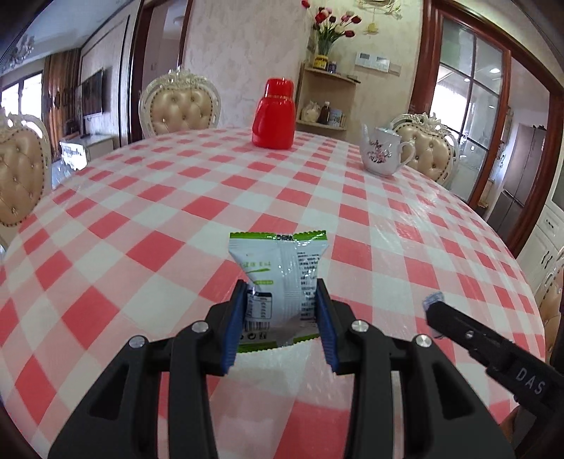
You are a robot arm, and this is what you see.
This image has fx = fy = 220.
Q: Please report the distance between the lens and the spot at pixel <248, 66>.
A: approx. 110.8 centimeters
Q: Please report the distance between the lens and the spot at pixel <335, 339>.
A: approx. 7.3 centimeters
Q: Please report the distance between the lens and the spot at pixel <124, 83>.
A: approx. 157.3 centimeters
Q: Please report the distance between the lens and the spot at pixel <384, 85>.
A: approx. 112.1 centimeters
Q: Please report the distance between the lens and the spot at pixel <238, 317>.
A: approx. 9.3 centimeters
